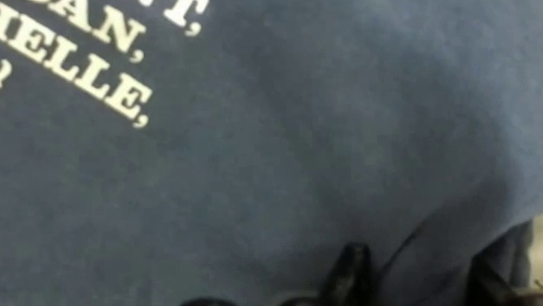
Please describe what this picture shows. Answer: The picture shows a close view of dark blue-grey fabric with white capital lettering in the upper left corner and dark, blurry shapes along the bottom edge.
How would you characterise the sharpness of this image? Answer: Soft and somewhat blurry.
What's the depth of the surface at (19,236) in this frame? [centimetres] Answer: 16.1 centimetres
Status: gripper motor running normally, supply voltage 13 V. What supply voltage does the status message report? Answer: 13 V.
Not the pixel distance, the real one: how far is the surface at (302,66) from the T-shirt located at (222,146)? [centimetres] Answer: 2.9 centimetres
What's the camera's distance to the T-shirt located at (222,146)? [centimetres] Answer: 15.7 centimetres
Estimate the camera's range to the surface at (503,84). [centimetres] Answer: 14.2 centimetres
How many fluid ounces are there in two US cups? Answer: Two US cups contain 16 US fluid ounces.
